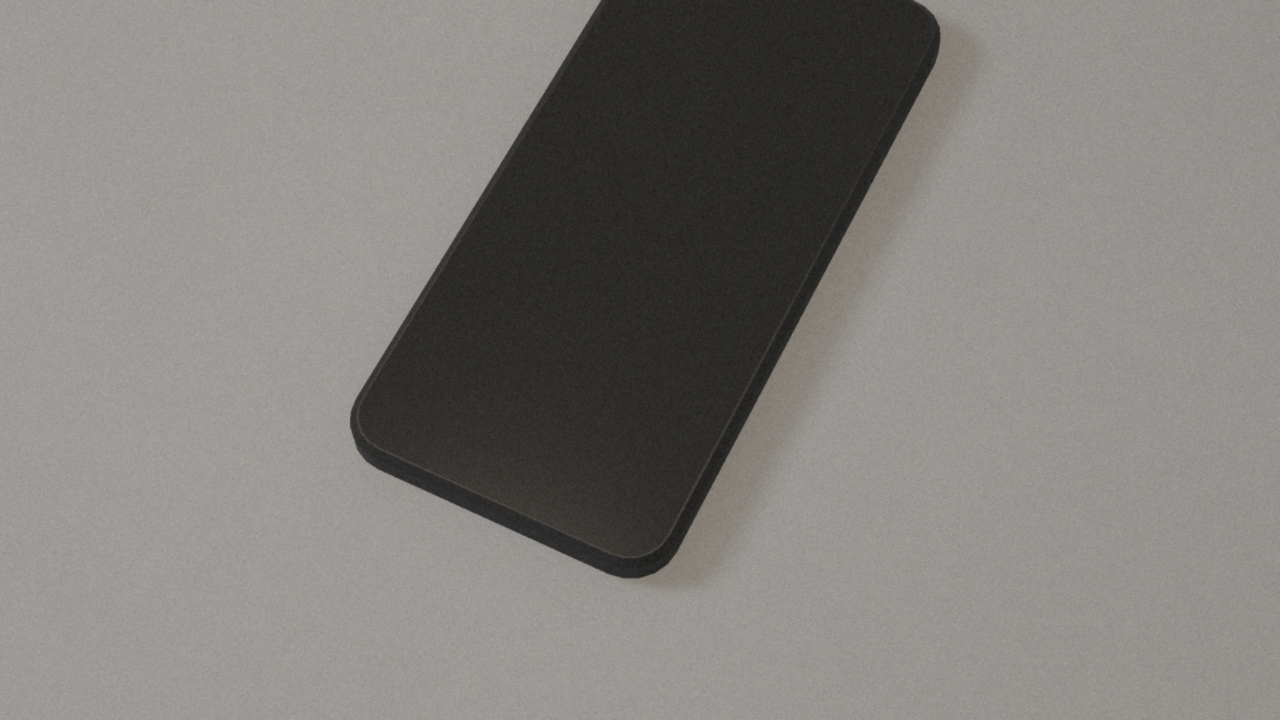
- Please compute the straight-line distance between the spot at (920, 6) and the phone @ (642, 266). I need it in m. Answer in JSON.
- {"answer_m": 0.087}
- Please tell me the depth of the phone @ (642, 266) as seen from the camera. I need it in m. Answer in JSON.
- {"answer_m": 0.475}
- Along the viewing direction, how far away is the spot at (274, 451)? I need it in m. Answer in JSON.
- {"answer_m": 0.467}
